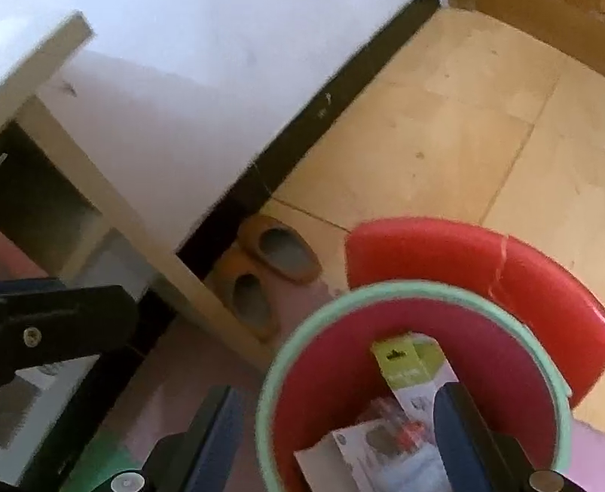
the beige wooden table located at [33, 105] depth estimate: 291 mm.
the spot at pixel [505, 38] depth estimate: 1269 mm.
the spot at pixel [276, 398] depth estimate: 362 mm.
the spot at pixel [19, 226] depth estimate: 418 mm.
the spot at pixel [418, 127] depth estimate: 1151 mm.
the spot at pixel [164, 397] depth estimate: 940 mm.
